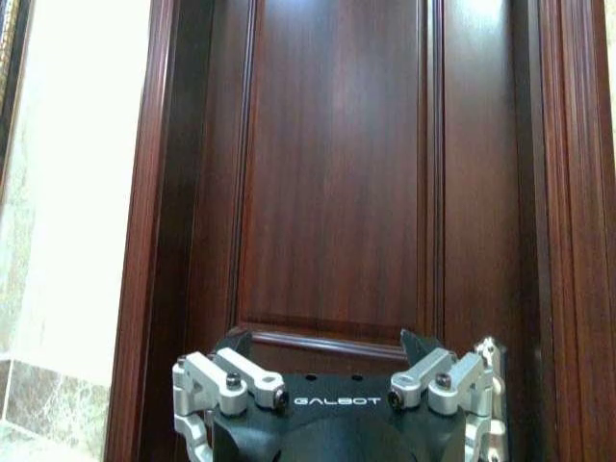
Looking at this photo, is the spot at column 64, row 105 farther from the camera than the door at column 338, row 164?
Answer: Yep.
